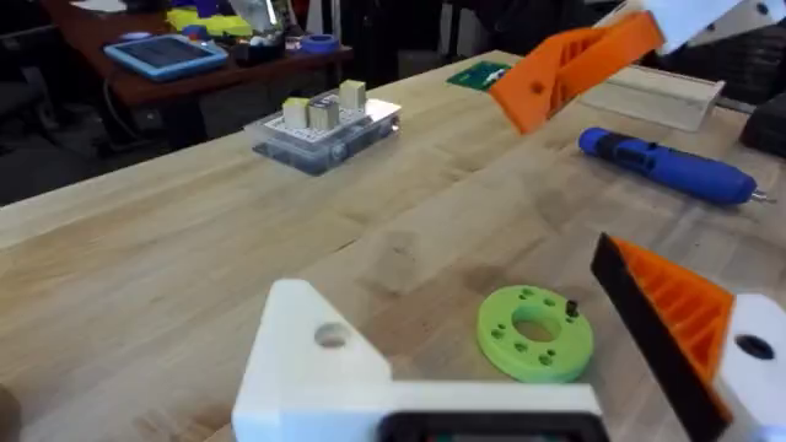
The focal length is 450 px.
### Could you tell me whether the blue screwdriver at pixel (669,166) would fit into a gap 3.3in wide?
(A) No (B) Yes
(B) Yes

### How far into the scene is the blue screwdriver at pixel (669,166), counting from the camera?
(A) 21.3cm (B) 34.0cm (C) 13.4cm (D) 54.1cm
(D) 54.1cm

